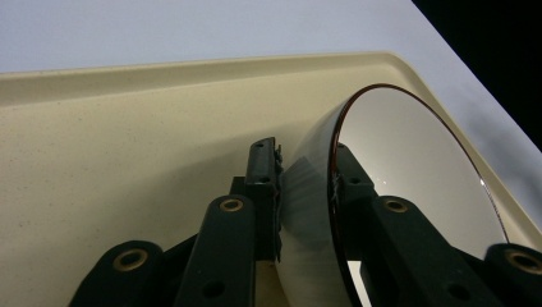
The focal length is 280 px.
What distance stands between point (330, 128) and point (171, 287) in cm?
6.6

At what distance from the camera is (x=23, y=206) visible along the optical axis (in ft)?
0.313

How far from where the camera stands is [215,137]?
0.484 feet

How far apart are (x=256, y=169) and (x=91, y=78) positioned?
9.1 cm

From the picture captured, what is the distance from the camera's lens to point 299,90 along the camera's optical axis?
7.97 inches

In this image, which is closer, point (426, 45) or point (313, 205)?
point (313, 205)

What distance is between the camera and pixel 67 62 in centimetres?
13.5

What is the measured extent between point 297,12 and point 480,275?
26.5 cm

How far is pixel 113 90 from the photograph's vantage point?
0.428 feet

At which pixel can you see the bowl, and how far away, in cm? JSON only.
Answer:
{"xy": [409, 160], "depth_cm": 17.9}

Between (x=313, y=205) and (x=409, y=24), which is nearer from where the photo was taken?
(x=313, y=205)

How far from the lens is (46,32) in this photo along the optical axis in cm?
13.7

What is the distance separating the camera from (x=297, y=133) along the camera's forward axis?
7.04 inches

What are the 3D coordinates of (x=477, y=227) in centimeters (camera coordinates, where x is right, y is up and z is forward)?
(12.2, -4.4, 16.2)

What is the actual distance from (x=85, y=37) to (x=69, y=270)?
0.388 ft

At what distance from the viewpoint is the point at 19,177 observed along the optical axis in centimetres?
9.9

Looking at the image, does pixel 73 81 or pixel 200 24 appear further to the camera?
pixel 200 24

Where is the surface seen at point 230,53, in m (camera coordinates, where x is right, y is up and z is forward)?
(-0.027, 0.070, 0.193)
